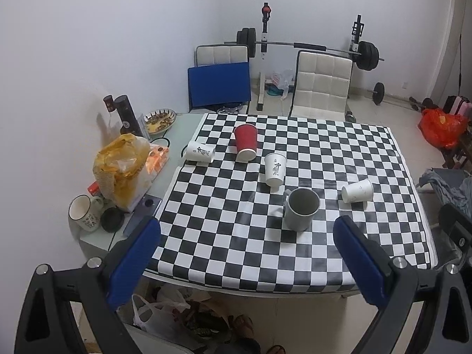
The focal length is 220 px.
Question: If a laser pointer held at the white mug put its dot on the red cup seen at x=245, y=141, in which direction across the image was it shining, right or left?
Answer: right

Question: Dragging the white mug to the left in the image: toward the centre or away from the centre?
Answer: away from the centre

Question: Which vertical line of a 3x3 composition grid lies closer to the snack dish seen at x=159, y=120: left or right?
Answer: left

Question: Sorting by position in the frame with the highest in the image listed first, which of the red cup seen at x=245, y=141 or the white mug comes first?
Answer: the red cup

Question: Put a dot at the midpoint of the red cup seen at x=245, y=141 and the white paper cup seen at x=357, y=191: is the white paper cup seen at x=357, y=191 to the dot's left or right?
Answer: right

